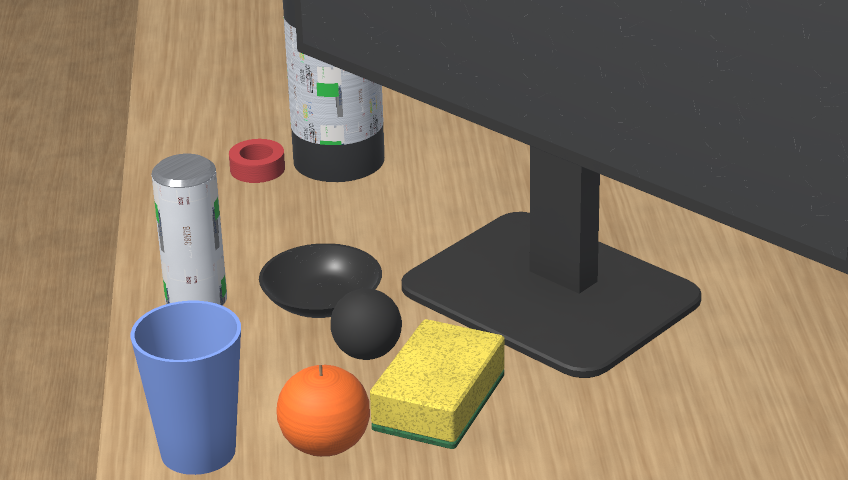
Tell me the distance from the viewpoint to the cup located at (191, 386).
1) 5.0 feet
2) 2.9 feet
1
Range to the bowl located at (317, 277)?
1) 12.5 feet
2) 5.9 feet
2
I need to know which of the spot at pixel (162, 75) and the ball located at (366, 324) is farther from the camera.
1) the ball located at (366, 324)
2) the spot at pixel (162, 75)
2
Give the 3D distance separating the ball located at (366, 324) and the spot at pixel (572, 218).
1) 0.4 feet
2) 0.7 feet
2
